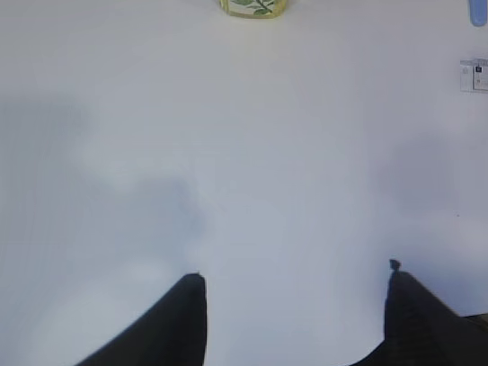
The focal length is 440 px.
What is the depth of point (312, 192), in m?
0.37
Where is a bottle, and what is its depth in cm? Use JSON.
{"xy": [254, 3], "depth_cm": 37.0}
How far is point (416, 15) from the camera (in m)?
0.41
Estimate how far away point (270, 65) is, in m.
0.39
